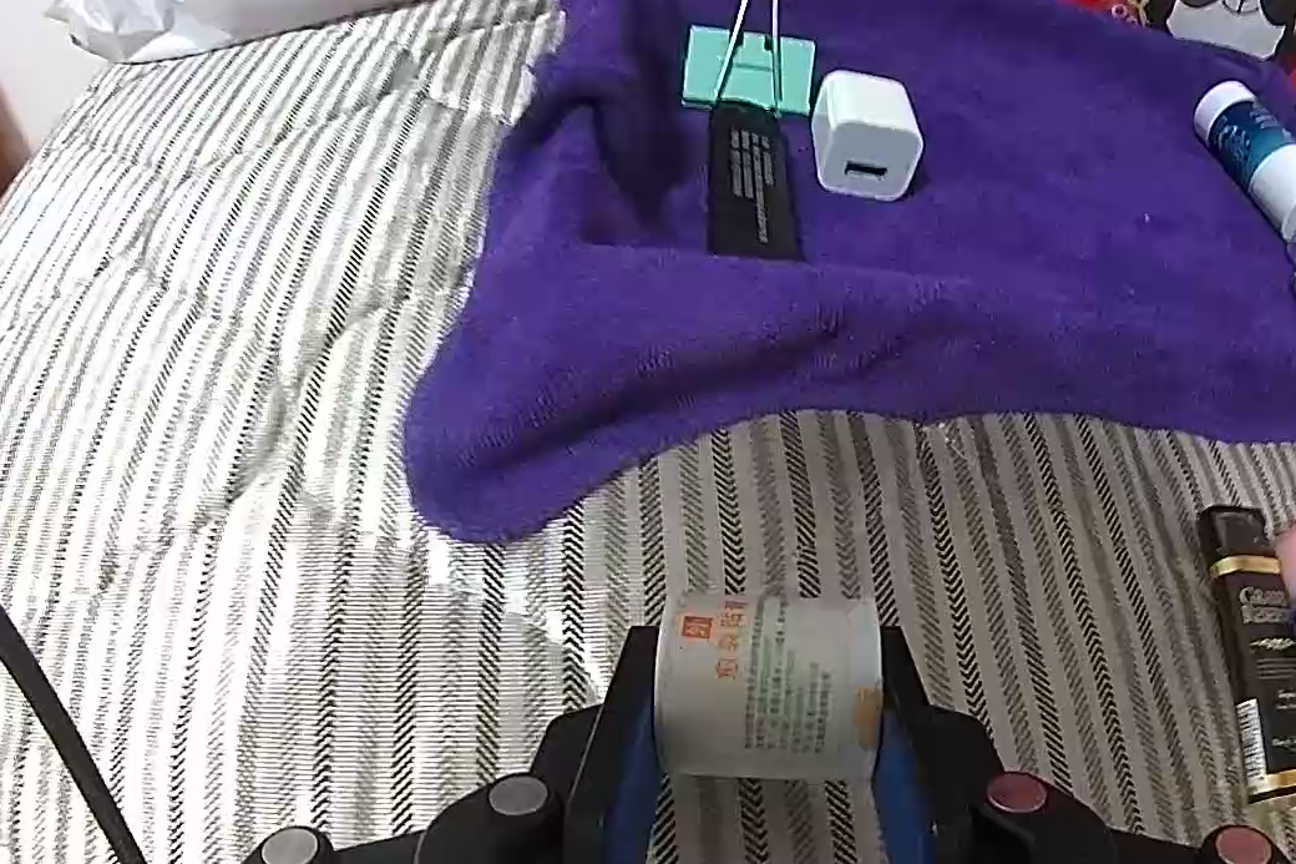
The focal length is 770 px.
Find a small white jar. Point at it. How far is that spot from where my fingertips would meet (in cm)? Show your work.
Where the fingertips would meet: pixel (760, 653), depth ~ 13.1 cm
Small white jar: pixel (768, 681), depth ~ 9.9 cm
Ahead = object depth - fingertip depth = 9.9 - 13.1 = -3.2 cm
Right of the fingertips ~ 0.1 cm
Down from the fingertips ~ -0.5 cm
Distance = sqrt(ahead**2 + right**2 + down**2) = sqrt((-3.2)**2 + 0.1**2 + (-0.5)**2) = 3.2 cm
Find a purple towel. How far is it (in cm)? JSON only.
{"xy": [1024, 299], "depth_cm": 15.5}
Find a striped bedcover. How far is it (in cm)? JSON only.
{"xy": [214, 461], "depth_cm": 14.0}
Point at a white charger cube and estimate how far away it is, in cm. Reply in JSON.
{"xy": [866, 134], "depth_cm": 19.7}
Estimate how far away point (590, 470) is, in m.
0.155
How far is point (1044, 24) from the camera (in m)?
0.282
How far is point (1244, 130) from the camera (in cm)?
26.7
